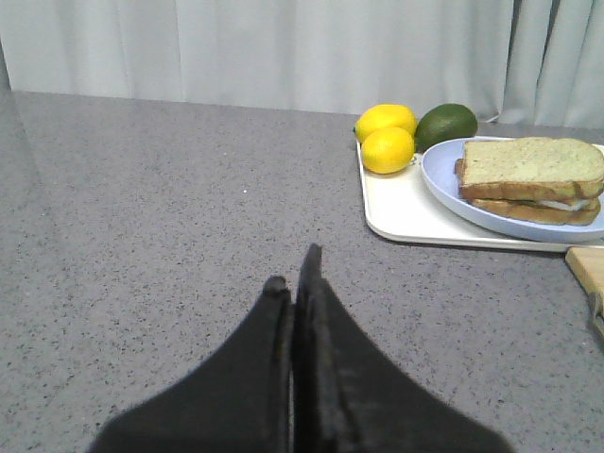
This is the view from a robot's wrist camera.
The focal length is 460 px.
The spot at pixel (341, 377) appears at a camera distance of 7.4 cm.
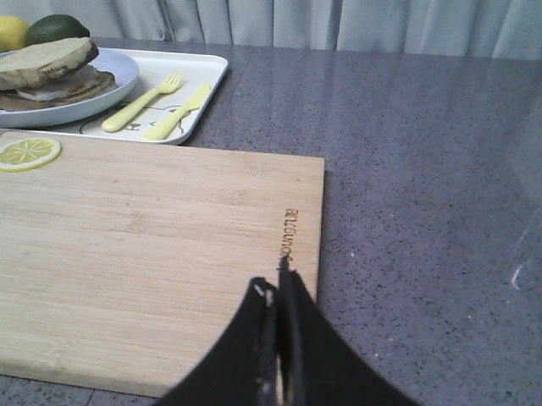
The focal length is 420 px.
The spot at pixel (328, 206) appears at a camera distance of 37.0 cm.
